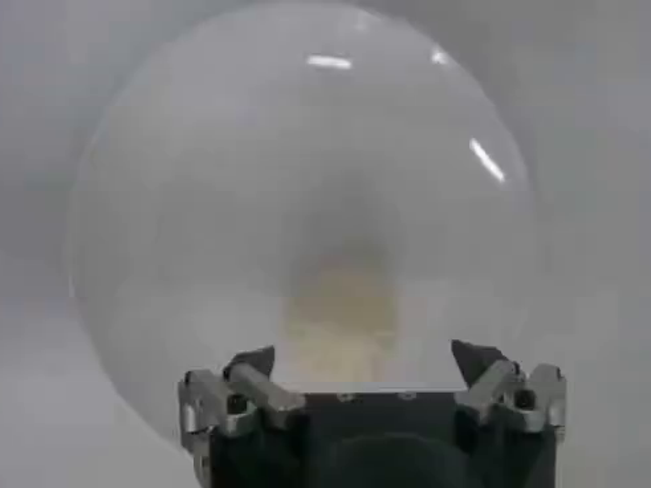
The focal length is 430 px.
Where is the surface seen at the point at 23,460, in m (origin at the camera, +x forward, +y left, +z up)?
(0.270, 0.186, -0.134)

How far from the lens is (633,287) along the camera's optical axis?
1.171 feet

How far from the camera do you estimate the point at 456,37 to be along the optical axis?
31.9 centimetres

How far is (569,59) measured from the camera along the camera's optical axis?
33.9cm

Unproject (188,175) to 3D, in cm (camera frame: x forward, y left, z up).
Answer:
(28.0, 8.7, 4.3)

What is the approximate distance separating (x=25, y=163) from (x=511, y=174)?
324 millimetres

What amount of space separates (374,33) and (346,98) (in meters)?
0.046

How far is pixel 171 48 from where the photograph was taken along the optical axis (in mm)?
266

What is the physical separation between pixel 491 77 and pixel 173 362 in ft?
1.008

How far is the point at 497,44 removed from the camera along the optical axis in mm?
326

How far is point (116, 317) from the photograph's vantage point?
0.271 m

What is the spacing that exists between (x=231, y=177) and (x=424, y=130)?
139 millimetres

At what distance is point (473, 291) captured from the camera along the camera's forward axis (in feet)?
1.059

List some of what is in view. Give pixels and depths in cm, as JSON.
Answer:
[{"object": "bun", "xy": [341, 305], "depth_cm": 30.6}, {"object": "plate", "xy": [184, 199], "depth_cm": 28.1}]

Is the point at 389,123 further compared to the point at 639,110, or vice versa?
the point at 639,110

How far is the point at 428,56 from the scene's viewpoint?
29.4 cm

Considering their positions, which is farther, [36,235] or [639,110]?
[639,110]
